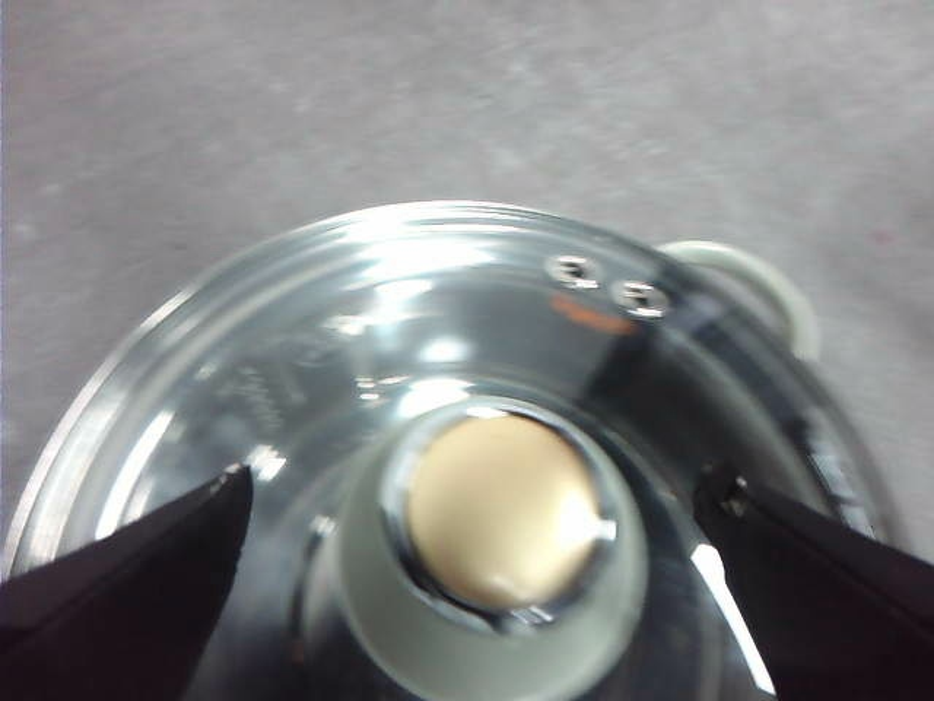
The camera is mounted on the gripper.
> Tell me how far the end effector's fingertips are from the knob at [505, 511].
0.3 inches
